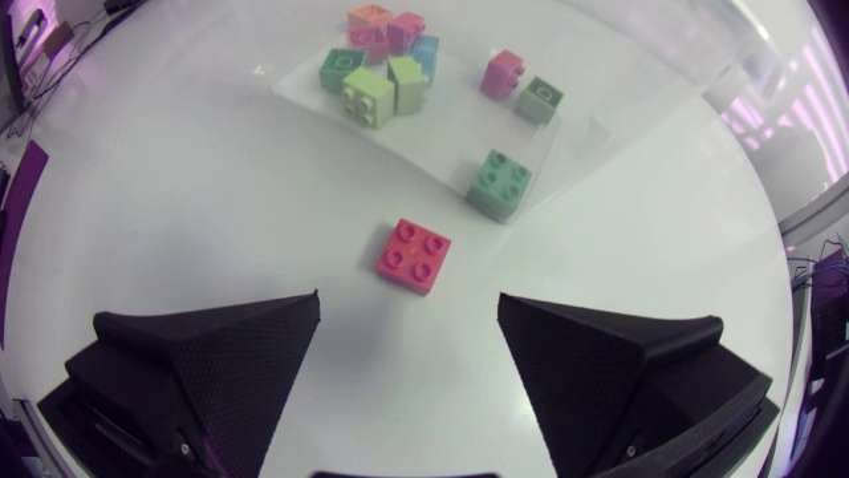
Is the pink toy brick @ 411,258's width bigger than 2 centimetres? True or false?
True.
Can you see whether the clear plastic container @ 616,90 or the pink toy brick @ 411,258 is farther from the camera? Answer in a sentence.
Given the clear plastic container @ 616,90 and the pink toy brick @ 411,258, the farther one from the lens is the pink toy brick.
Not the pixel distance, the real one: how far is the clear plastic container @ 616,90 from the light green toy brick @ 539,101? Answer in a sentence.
The real-world distance between the clear plastic container @ 616,90 and the light green toy brick @ 539,101 is approximately 3.4 centimetres.
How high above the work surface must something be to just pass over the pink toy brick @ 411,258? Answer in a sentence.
The top of the pink toy brick @ 411,258 is 2.3 centimetres above the work surface.
